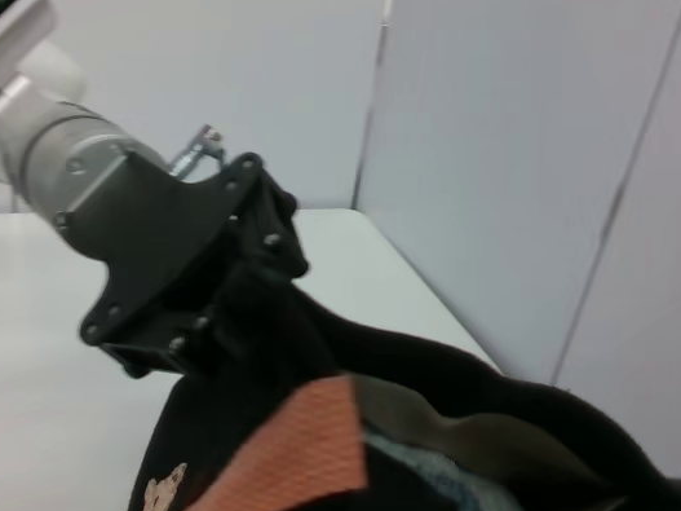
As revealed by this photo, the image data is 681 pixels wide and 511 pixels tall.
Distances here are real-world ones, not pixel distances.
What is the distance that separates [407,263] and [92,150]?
0.604 metres

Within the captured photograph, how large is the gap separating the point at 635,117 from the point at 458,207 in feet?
0.792

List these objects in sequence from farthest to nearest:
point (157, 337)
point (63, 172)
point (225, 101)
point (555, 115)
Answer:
point (225, 101), point (555, 115), point (63, 172), point (157, 337)

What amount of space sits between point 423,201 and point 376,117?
14.6 cm

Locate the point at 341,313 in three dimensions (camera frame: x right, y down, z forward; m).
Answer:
(0.001, 0.057, 0.770)

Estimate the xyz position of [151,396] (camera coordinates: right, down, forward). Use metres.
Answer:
(-0.148, 0.111, 0.611)

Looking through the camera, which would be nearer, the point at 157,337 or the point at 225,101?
the point at 157,337

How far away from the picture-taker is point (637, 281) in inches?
22.94

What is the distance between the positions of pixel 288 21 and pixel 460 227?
0.297 m

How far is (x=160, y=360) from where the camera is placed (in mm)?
249

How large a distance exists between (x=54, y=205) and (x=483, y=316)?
519 mm

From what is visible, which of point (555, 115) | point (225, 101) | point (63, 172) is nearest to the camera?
point (63, 172)

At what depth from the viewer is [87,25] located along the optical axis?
79.0cm

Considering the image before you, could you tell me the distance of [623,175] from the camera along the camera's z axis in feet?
1.936

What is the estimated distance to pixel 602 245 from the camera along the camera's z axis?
614 mm

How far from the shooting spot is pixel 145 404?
60.2 cm

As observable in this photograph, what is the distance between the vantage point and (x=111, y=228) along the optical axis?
0.296m

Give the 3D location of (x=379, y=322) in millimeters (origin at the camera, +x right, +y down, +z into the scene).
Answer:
(38, 66, 768)

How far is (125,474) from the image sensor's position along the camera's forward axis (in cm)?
53.5

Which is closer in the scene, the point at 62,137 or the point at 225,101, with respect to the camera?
the point at 62,137

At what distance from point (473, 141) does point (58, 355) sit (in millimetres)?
425

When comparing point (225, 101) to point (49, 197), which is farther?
point (225, 101)

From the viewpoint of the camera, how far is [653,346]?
0.573 meters
